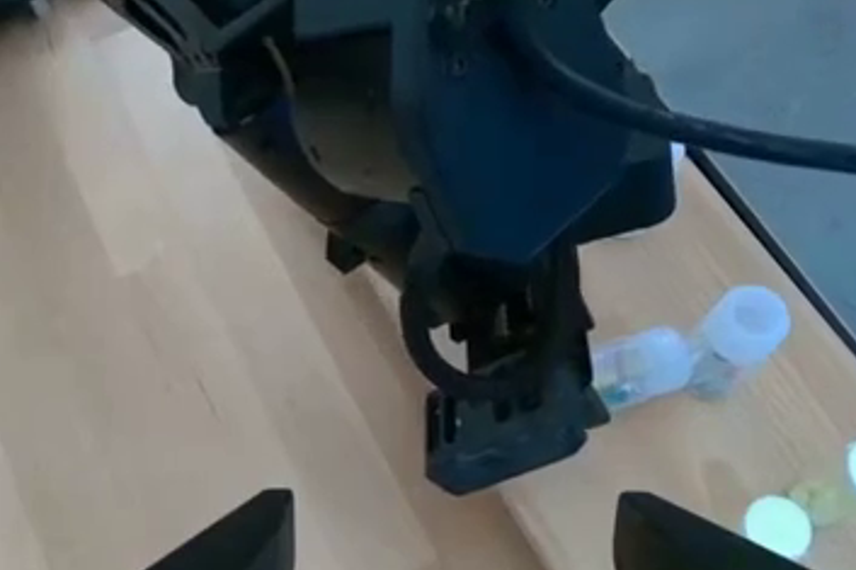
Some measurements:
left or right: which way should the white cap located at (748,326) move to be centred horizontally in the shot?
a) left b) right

a

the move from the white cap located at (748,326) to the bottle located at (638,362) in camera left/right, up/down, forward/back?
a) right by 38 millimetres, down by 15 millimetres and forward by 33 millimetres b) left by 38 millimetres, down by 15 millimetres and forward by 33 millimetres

b

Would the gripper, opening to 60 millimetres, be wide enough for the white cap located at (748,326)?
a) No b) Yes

b

